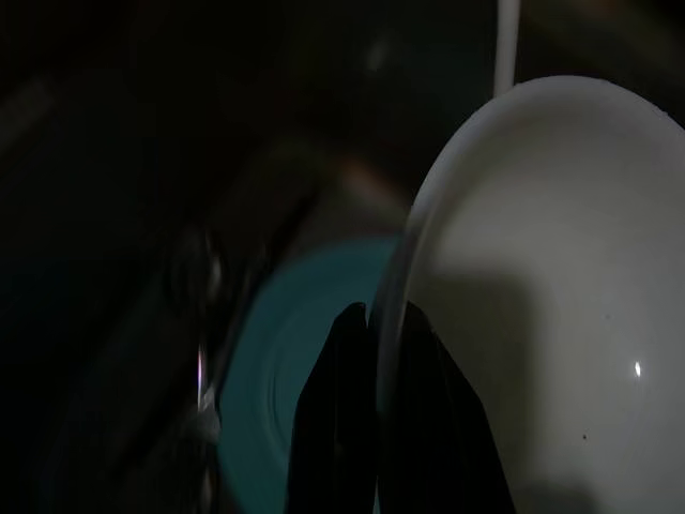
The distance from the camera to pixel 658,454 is 14 cm.
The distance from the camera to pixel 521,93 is 10 cm.
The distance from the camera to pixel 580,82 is 11 cm.
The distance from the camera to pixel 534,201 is 13 cm.
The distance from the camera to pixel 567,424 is 14 cm.
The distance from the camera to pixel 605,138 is 12 cm.
